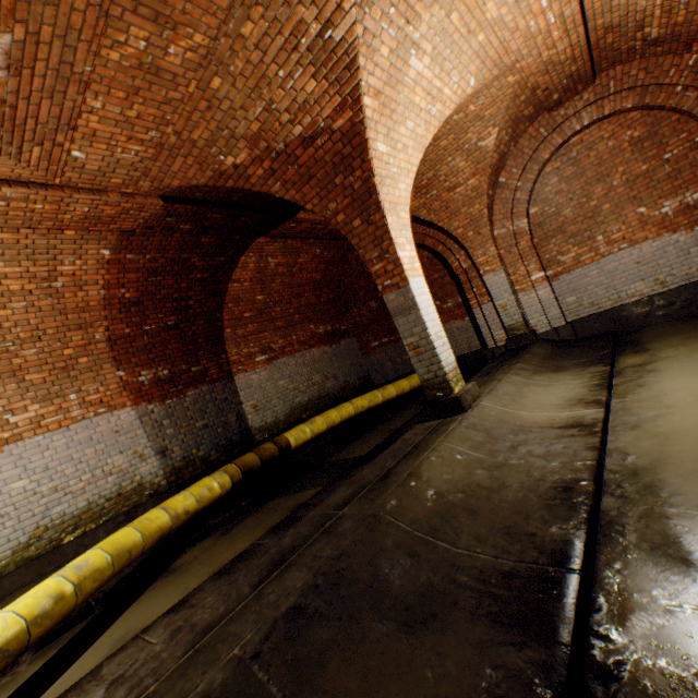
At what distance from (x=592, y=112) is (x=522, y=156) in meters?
1.31

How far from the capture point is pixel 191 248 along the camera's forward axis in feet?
21.6

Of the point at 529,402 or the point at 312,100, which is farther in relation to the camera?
the point at 529,402

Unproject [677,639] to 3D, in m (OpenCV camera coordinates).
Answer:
(1.42, 1.25, 1.50)

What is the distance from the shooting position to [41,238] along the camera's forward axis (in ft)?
15.7

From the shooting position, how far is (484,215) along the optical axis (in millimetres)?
7828

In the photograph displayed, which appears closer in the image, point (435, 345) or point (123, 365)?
point (435, 345)

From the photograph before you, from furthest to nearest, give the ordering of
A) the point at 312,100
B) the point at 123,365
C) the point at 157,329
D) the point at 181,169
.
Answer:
the point at 157,329
the point at 123,365
the point at 181,169
the point at 312,100

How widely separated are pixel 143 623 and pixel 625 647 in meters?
4.02

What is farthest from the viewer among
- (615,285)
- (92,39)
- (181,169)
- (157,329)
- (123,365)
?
(615,285)

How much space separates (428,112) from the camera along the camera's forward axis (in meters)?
4.74

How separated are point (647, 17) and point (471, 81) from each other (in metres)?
2.70

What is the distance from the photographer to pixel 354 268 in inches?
426

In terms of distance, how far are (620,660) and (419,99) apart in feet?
17.8

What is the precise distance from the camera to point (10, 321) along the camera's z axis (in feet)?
16.8

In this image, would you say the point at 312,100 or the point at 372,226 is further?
the point at 372,226

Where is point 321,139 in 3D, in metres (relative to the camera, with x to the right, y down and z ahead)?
(-0.33, -2.50, 4.16)

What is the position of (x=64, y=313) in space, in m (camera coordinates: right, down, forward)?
(-4.55, -0.57, 5.59)

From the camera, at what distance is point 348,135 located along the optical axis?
4.07 m

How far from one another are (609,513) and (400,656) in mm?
1725

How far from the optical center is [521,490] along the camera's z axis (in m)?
2.80

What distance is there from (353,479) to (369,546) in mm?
1253

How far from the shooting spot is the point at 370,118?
3.96m
